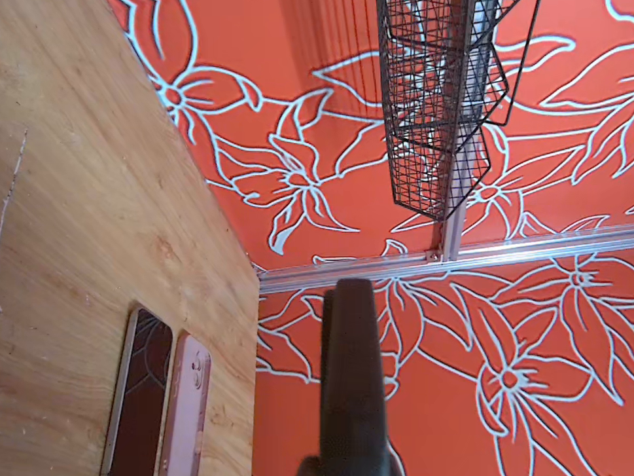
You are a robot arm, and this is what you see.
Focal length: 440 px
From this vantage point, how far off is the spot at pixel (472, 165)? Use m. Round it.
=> approx. 0.66 m
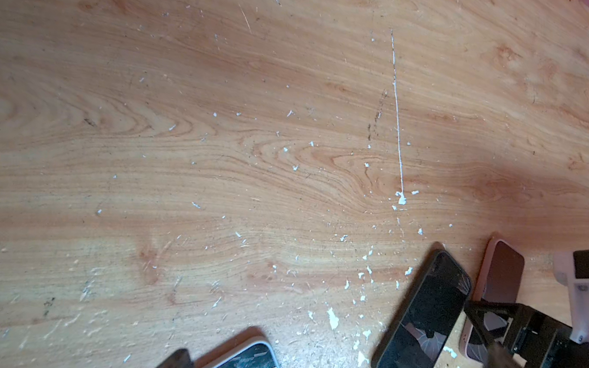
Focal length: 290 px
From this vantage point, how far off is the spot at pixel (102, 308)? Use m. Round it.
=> approx. 0.22 m
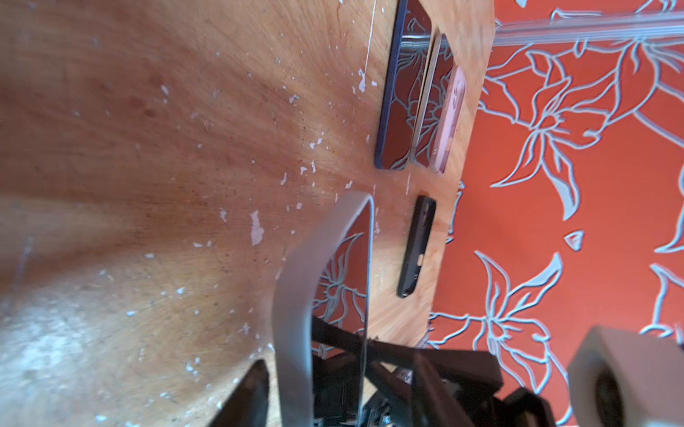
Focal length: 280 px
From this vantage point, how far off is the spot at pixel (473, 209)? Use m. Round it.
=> approx. 0.76 m
